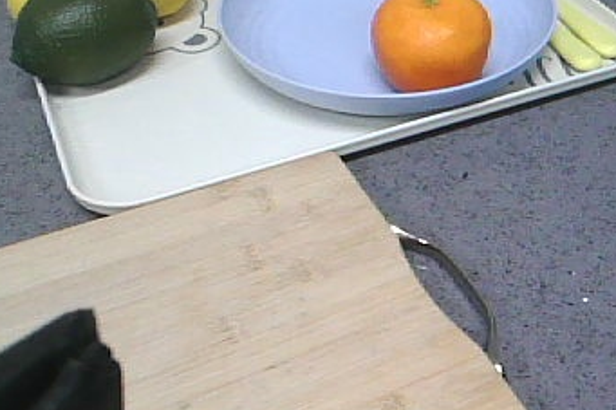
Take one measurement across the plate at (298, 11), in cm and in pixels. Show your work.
True size ≈ 21.8 cm
Edge pixels: (221, 24), (553, 24)
Size in pixels = 553 − 221 = 332 px
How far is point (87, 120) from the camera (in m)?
0.543
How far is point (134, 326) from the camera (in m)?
0.399
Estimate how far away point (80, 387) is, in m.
0.090
